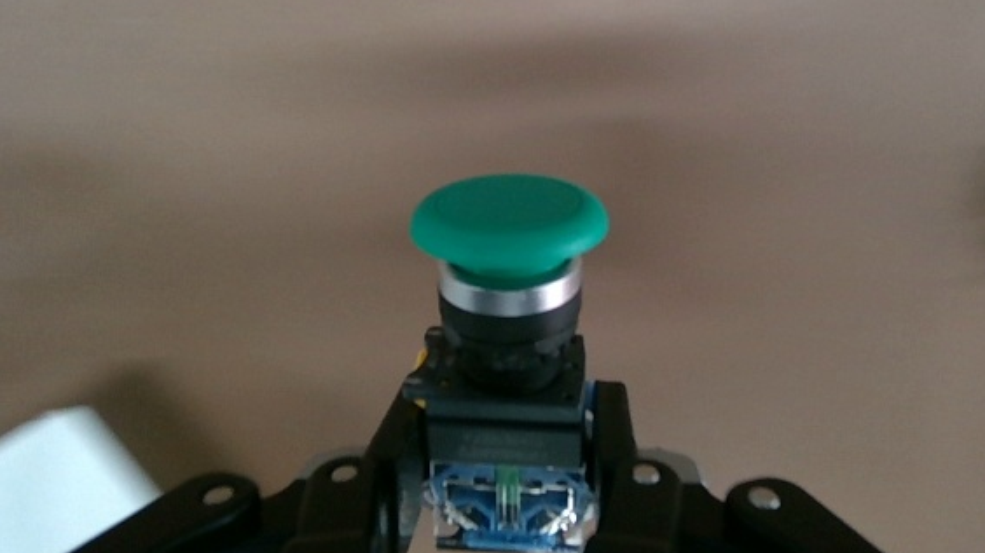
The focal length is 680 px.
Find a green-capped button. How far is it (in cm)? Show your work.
Position in the image: (500, 227)
Endpoints: (411, 230), (606, 230)
Span in pixels = 606 - 411 = 195 px
Actual span: about 4.0 cm
Depth = focal length * actual span / span in pixels = 680 * 4.0 / 195 = 13.9 cm
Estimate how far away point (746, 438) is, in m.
0.401
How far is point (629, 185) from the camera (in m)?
0.363
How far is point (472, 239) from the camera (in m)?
0.131
